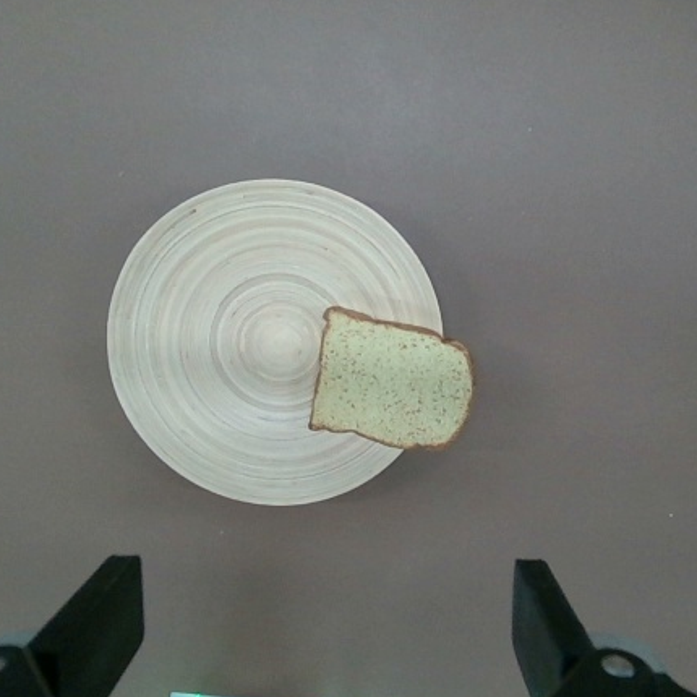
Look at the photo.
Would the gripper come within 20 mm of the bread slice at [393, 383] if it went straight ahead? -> no
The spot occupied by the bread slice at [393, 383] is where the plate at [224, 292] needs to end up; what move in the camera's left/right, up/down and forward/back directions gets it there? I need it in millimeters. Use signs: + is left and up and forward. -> (-154, -82, -18)
